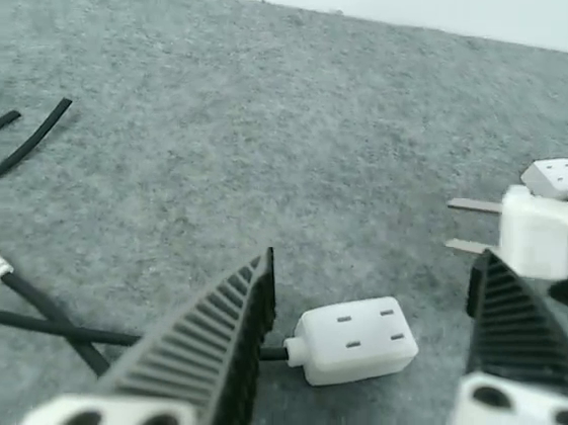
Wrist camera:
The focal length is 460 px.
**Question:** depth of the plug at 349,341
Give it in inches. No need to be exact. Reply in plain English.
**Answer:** The plug at 349,341 is at a depth of 8 in.

